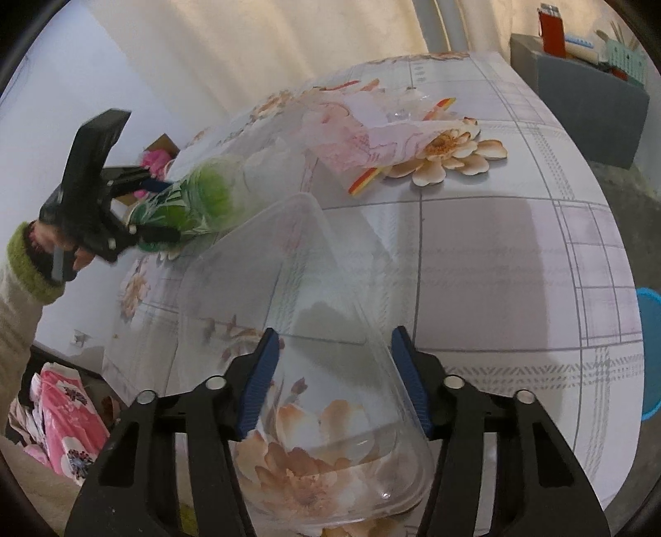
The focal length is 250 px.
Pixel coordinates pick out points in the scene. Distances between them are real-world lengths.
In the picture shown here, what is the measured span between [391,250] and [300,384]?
9.8 centimetres

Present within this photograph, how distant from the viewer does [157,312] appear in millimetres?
231

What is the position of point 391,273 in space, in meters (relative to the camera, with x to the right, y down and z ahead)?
(0.033, 0.000, 0.148)

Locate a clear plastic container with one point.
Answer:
[322, 372]

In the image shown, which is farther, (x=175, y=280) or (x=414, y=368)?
(x=175, y=280)

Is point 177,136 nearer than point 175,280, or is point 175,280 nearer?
point 175,280

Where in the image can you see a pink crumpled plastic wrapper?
(372, 128)

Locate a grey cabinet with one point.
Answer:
[578,108]

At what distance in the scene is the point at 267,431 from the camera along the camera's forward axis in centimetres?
12.9

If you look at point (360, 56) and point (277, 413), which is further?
point (360, 56)

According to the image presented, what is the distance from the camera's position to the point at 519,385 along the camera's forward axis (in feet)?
0.295

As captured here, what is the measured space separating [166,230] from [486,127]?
1.008ft

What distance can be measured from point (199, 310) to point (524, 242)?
25.2 cm

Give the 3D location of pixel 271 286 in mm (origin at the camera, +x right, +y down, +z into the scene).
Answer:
(-47, 10, 180)

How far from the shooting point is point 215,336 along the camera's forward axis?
7.08 inches

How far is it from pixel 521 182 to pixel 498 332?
10.9 centimetres

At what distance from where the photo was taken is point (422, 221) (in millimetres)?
155

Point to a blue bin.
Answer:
(651, 351)

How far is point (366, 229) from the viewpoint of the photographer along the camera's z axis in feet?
0.556

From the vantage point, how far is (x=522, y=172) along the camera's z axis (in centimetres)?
13.8

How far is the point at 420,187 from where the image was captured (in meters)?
0.168

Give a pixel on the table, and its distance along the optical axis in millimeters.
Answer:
(517, 256), 119 millimeters
